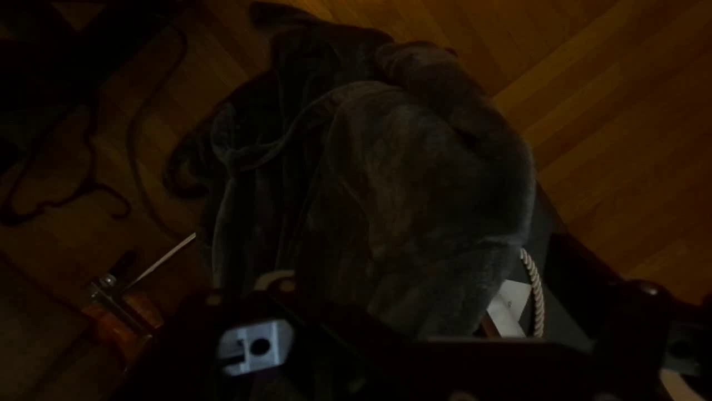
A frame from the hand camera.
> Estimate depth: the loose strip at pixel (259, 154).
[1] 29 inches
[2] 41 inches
1
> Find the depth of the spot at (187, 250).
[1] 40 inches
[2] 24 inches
1
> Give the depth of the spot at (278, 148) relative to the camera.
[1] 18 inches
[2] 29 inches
2
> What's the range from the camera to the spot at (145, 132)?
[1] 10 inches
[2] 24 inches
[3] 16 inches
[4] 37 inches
4
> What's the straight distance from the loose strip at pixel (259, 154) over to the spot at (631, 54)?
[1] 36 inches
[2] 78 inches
1
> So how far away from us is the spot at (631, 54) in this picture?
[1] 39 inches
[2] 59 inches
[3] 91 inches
1
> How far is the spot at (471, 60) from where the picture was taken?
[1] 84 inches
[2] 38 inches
2
